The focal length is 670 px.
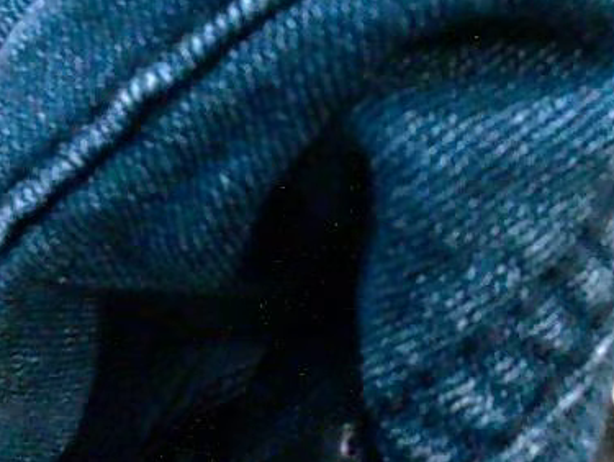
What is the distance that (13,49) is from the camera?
6.1 centimetres

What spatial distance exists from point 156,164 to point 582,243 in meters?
0.036

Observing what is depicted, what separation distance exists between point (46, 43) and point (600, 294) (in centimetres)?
5.3

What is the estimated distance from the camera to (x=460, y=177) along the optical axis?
0.051 m

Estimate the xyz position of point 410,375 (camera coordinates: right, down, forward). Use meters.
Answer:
(0.008, 0.012, 0.055)

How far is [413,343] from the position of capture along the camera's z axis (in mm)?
55

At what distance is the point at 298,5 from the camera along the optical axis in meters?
0.050

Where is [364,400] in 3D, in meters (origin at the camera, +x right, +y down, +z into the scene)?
(0.005, 0.014, 0.059)

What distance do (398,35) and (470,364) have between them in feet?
0.089

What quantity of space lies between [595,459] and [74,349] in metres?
0.051

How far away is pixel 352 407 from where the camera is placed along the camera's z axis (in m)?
0.060

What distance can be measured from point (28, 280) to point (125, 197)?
0.040 feet

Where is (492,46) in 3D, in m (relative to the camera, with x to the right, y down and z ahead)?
(0.015, -0.015, 0.051)

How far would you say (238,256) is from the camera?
6.0cm

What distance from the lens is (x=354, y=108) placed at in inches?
2.10

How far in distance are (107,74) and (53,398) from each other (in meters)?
0.036

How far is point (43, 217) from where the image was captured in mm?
57

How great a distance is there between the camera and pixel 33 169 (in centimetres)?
5.7
